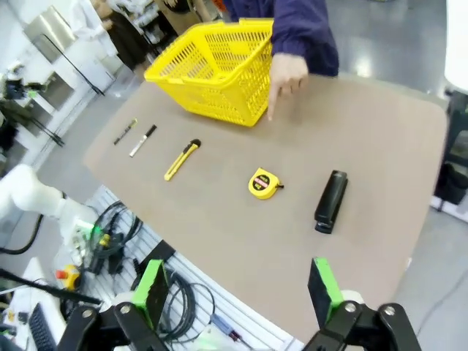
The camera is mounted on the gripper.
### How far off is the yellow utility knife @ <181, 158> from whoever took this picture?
The camera is 72.0 cm from the yellow utility knife @ <181, 158>.

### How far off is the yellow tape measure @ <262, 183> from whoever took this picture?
The camera is 55.4 cm from the yellow tape measure @ <262, 183>.

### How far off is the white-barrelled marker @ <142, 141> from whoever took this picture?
The camera is 86.3 cm from the white-barrelled marker @ <142, 141>.

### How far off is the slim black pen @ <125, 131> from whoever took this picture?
The camera is 96.0 cm from the slim black pen @ <125, 131>.

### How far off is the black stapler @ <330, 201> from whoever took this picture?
The camera is 44.7 cm from the black stapler @ <330, 201>.

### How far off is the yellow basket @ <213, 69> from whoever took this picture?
The camera is 85.2 cm from the yellow basket @ <213, 69>.

